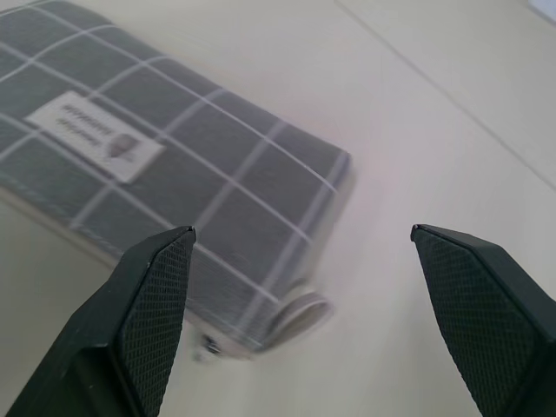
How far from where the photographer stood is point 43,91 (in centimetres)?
15.6

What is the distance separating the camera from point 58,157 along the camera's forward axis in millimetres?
142

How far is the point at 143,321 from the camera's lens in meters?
0.06

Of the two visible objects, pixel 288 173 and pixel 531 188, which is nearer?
pixel 288 173

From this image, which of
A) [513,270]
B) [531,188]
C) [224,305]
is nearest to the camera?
[513,270]

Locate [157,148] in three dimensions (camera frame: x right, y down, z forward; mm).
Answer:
(-53, -28, 157)

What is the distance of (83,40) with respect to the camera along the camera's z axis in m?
0.18

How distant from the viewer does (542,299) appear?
6.1 centimetres

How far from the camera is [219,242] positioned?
14.6cm

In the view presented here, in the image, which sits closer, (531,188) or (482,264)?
(482,264)

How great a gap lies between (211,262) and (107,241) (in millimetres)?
41

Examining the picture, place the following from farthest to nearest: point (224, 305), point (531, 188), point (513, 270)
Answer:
1. point (531, 188)
2. point (224, 305)
3. point (513, 270)

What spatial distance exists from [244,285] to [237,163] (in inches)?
2.36

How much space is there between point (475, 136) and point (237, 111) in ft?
0.66

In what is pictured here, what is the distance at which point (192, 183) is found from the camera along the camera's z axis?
0.15 meters

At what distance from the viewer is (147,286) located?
0.07 meters

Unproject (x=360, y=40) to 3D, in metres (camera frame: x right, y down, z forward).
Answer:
(0.074, -0.143, 0.289)

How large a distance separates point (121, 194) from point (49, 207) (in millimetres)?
27

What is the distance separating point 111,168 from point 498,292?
0.14 meters

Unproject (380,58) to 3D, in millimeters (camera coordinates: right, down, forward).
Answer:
(89, -126, 285)

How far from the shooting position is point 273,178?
0.557 feet

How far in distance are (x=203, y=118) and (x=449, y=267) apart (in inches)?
5.31

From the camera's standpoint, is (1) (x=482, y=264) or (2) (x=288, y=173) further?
(2) (x=288, y=173)
